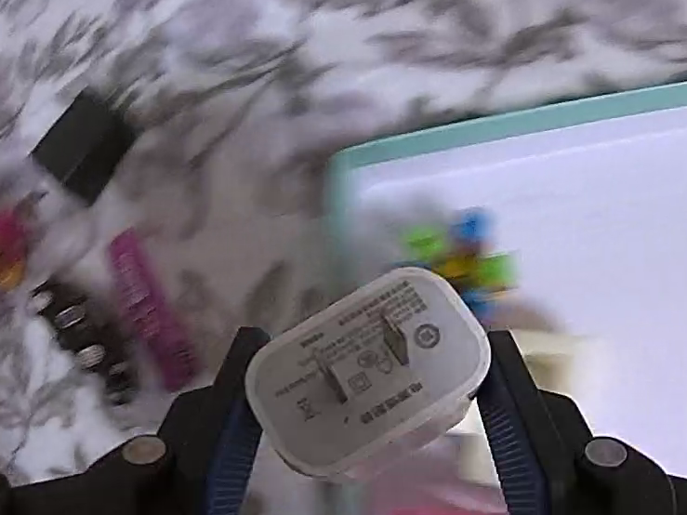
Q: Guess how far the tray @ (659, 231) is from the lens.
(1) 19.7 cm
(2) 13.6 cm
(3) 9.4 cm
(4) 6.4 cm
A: 1
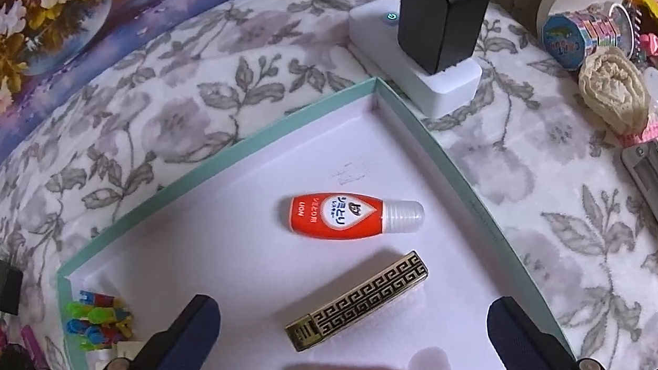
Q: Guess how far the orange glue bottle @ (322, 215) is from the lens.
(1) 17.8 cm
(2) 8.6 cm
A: 1
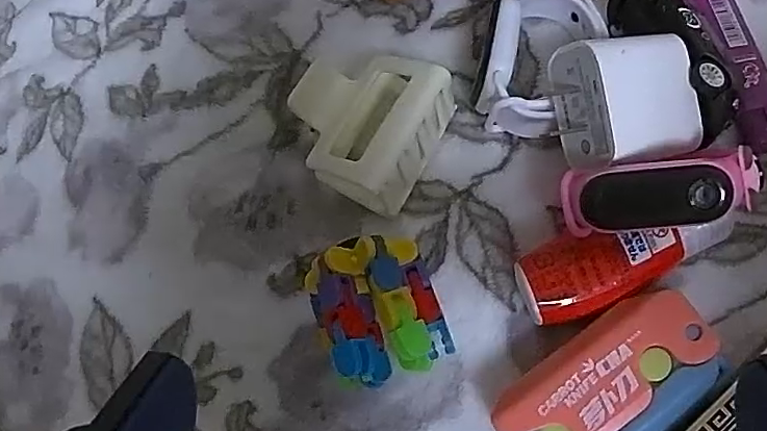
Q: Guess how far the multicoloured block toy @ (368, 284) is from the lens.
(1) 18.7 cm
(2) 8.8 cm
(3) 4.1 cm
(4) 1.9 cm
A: 1
